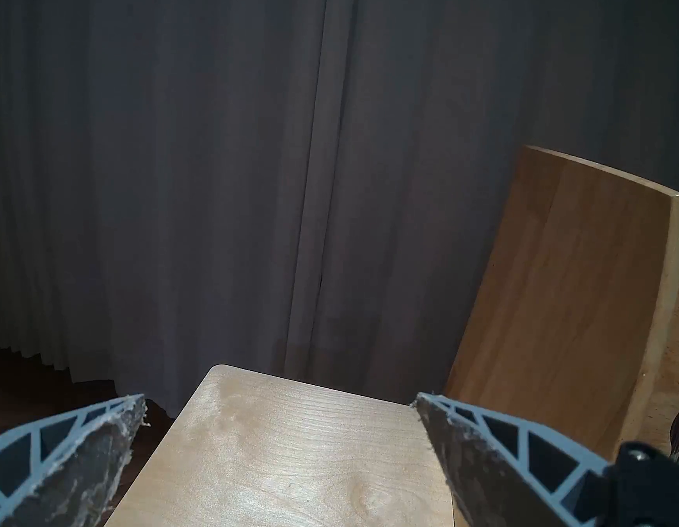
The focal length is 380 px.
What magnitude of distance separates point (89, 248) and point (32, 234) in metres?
0.245

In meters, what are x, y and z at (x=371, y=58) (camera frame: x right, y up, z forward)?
(0.084, 0.497, 0.927)

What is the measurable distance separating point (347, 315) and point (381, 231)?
277 mm

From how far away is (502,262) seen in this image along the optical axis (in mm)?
466

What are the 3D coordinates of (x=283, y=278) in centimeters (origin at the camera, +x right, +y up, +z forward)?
(-16.1, -4.0, 112.1)

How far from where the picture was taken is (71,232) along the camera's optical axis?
1.153m

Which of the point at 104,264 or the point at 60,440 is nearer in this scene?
the point at 60,440

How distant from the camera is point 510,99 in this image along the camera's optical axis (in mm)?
939

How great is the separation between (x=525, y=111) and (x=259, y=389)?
0.899 m

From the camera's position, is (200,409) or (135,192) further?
(135,192)

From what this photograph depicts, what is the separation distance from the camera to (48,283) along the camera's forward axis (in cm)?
124.6

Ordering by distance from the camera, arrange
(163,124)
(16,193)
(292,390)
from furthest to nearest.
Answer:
(16,193), (163,124), (292,390)

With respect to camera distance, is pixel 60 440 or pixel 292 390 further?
pixel 292 390

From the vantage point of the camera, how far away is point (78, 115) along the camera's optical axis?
3.362 ft

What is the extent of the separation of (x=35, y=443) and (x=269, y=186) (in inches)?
40.11

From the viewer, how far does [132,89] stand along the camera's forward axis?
978 millimetres

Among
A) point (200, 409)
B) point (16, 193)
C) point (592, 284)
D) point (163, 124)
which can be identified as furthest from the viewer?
point (16, 193)

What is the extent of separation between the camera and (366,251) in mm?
1088

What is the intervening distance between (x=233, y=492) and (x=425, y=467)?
0.243 metres

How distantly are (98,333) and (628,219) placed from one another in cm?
155.5

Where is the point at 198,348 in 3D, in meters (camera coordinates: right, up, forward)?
(-0.485, -0.292, 1.254)

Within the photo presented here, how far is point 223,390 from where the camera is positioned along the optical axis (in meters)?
0.532

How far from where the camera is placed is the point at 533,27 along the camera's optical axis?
878mm
